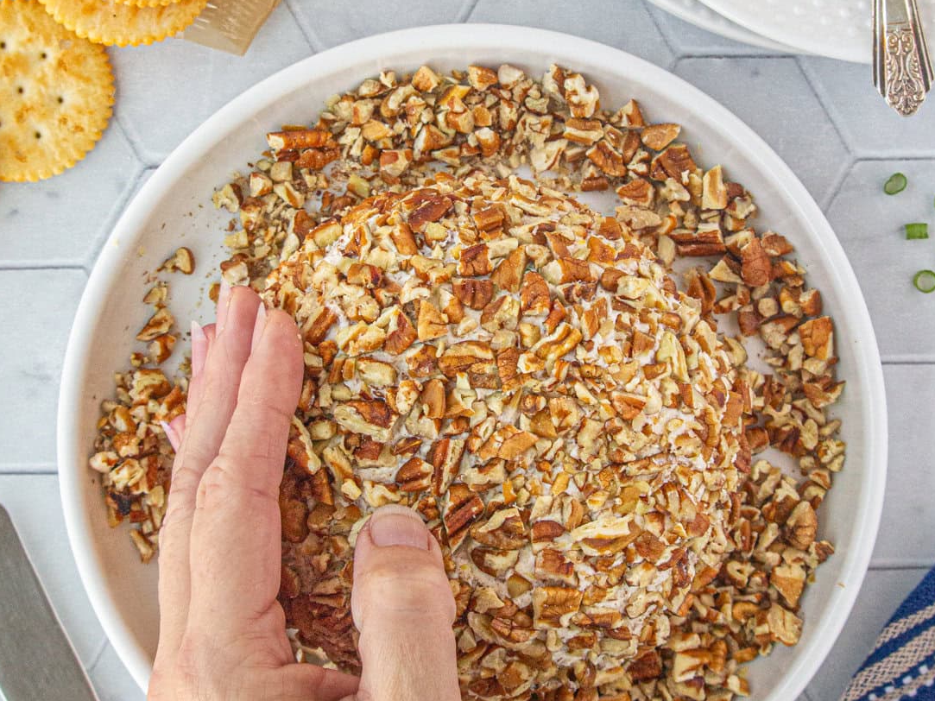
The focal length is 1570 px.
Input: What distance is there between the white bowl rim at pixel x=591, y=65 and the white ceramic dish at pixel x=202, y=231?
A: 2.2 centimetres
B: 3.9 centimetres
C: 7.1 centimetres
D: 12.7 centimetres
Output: D
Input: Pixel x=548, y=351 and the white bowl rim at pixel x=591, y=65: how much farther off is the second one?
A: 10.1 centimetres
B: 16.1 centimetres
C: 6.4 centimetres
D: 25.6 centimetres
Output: C
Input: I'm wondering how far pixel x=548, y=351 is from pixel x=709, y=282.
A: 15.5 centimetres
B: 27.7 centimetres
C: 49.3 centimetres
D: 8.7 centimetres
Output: D
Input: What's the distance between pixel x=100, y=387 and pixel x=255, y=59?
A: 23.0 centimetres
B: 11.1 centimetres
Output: B
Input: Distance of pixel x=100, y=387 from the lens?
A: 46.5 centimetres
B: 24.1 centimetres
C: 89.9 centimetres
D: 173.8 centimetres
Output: A
